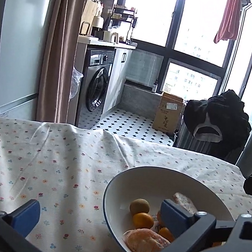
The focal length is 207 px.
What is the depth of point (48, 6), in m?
0.860
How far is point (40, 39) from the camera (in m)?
0.940
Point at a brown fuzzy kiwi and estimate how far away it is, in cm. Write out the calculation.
Pixel: (139, 206)
Edges: (129, 208), (149, 204)
Size in pixels = √((149 - 129)² + (208 - 204)²) = 20 px
Actual size ≈ 2.8 cm
Depth = focal length × actual size / size in pixels = 207 × 2.8 / 20 = 29.0 cm
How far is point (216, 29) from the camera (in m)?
1.976
